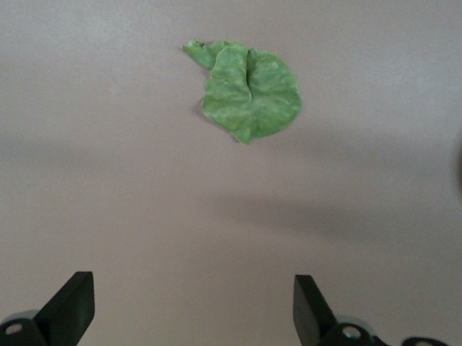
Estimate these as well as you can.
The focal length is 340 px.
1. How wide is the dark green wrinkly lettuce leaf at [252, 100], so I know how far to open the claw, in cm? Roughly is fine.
About 10 cm across.
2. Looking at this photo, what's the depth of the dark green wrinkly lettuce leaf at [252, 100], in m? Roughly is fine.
The camera is 0.38 m from the dark green wrinkly lettuce leaf at [252, 100].
